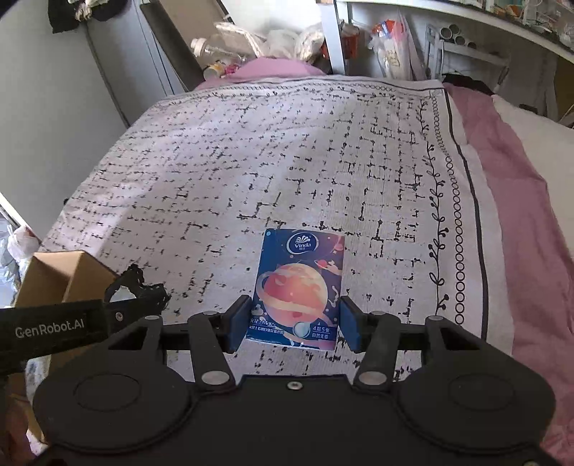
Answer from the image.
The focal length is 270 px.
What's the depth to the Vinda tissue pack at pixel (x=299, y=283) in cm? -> The Vinda tissue pack at pixel (x=299, y=283) sits about 13.6 centimetres away.
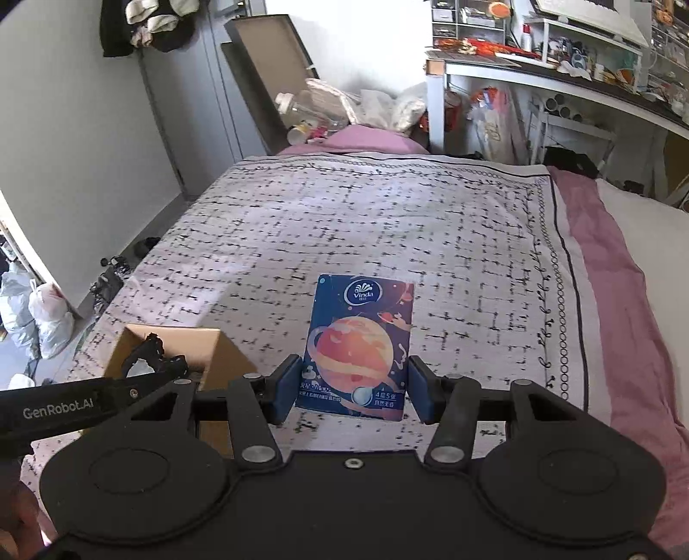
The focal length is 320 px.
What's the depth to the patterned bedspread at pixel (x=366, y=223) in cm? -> The patterned bedspread at pixel (x=366, y=223) sits about 52.0 centimetres away.
